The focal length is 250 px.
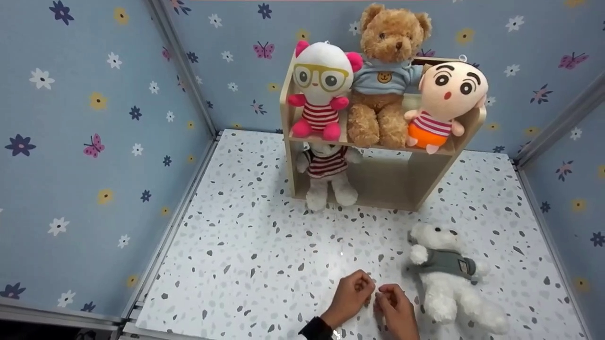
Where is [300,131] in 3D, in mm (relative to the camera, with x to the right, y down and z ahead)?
(-21, -94, 564)

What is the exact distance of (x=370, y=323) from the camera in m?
0.621

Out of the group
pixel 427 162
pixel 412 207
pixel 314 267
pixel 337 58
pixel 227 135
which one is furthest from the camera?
pixel 227 135

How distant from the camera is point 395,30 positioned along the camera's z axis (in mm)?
484

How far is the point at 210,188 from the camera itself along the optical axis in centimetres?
85.6

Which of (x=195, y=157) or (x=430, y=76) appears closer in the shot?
(x=430, y=76)

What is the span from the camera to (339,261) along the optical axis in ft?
2.323

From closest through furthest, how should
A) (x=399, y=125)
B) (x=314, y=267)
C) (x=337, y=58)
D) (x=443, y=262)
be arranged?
(x=337, y=58) < (x=399, y=125) < (x=443, y=262) < (x=314, y=267)

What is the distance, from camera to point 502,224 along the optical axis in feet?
2.529

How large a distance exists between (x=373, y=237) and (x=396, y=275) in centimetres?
11.8

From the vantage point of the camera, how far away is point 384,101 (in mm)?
567

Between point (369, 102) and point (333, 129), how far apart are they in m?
0.111

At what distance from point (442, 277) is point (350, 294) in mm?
223

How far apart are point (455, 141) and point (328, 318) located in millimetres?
494

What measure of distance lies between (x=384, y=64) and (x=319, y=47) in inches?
5.70

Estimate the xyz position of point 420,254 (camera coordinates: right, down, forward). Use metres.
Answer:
(0.274, 0.200, 0.613)

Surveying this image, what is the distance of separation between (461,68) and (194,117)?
0.840 metres

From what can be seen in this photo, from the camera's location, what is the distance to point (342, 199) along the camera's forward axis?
2.529 feet

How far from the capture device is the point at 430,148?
0.539m

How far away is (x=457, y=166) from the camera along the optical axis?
2.942 feet

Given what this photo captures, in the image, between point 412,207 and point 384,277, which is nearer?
point 384,277

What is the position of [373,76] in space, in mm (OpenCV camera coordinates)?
(138, -208, 538)

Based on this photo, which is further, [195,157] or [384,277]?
[195,157]
